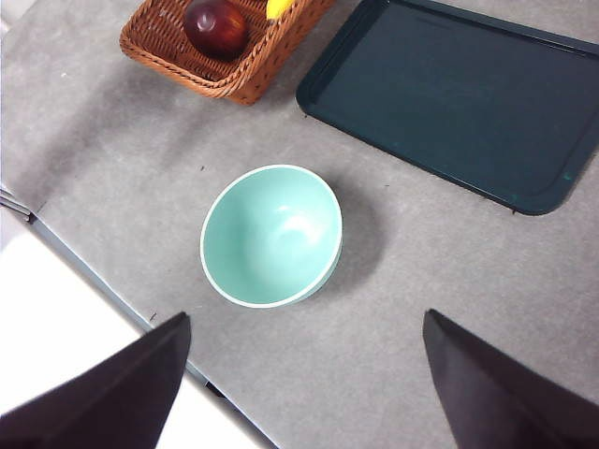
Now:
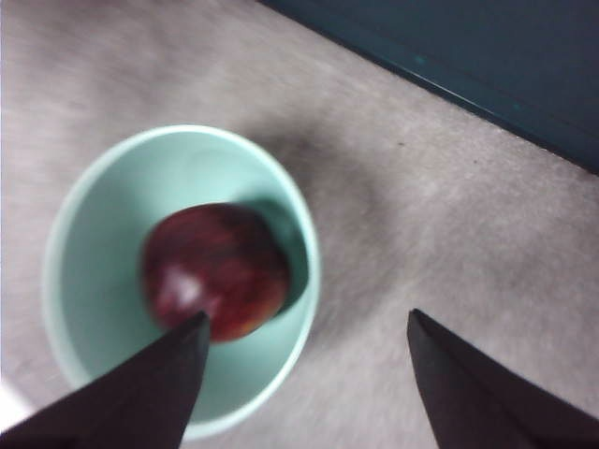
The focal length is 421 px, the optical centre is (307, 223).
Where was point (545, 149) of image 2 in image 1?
[461, 187]
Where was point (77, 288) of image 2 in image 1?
[211, 249]
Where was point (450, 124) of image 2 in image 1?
[413, 175]
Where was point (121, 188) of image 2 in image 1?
[240, 198]
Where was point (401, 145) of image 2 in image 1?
[387, 186]
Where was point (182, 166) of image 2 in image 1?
[271, 190]
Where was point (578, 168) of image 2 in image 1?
[479, 196]
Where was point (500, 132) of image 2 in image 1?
[438, 179]
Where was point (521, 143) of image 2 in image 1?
[449, 184]
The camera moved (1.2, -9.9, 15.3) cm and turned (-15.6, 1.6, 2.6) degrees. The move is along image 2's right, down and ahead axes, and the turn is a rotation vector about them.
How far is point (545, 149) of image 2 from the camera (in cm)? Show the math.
In image 1: (461, 187)
Lens distortion: small
Without the rotation = (461, 187) rotated by (15.6, -1.6, -2.6) degrees = (453, 59)
Disparity in x = 453 − 545 = -92 px
Pixels from centre = 453 − 307 = 146 px
Depth = (focal length × move right − pixels from centre × move ahead) ÷ disparity = (421 × 1.2 − 146 × 15.3) ÷ (-92) = (505.2 − 2233.8) ÷ (-92) = -1728.6 ÷ (-92) = 18.8 cm
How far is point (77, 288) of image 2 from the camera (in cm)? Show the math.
In image 1: (211, 249)
Lens distortion: small
Without the rotation = (211, 249) rotated by (15.6, -1.6, -2.6) degrees = (195, 138)
Disparity in y = 138 − 288 = -150 px
Pixels from centre = 138 − 223 = -85 px
Depth = (focal length × move down − pixels from centre × move ahead) ÷ disparity = (421 × (-9.9) − (-85) × 15.3) ÷ (-150) = (-4167.9 − (-1300.5)) ÷ (-150) = -2867.4 ÷ (-150) = 19.1 cm
